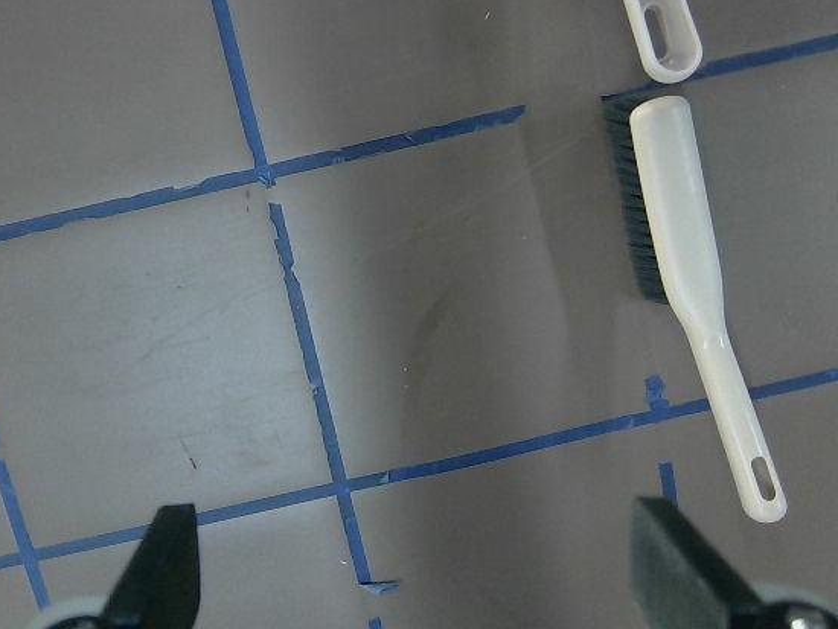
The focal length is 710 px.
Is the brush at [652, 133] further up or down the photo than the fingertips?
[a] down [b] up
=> b
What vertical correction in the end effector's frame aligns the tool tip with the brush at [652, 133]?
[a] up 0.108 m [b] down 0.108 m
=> a
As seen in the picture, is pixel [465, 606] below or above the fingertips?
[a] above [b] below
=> b
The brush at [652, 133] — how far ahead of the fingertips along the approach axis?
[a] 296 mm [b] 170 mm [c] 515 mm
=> a
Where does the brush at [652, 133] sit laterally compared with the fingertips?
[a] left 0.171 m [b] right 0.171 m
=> b
